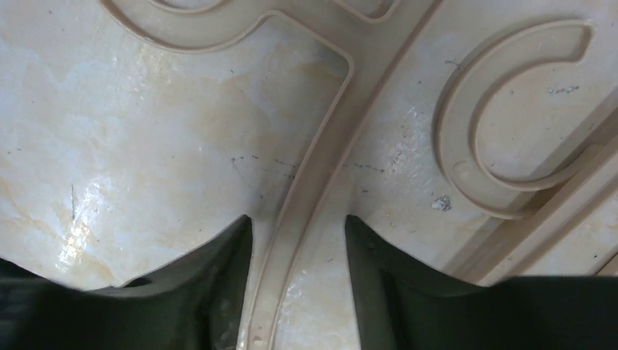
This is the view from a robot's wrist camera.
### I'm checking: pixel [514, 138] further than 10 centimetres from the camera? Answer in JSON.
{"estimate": true}

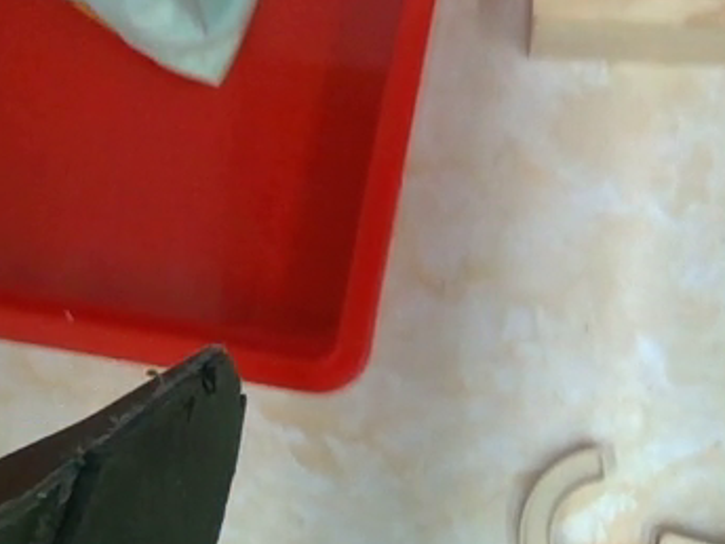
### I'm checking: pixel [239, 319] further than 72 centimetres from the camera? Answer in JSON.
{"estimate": false}

